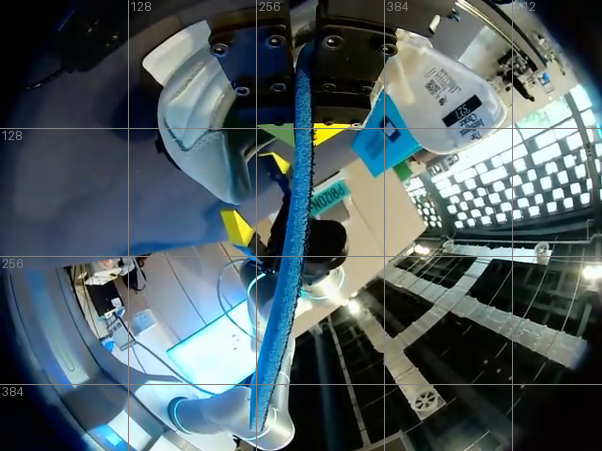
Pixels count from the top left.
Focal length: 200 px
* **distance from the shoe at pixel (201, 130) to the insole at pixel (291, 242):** 0.07 m
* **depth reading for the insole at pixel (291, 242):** 0.06 m
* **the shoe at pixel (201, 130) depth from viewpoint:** 0.08 m
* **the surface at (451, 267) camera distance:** 6.30 m
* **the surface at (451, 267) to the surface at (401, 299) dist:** 2.56 m
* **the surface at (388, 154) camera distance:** 0.46 m
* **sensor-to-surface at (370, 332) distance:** 5.77 m
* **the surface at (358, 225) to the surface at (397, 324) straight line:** 5.38 m
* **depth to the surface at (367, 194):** 2.46 m
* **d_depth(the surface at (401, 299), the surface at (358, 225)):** 4.31 m
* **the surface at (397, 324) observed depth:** 5.58 m
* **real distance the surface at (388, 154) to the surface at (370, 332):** 6.96 m
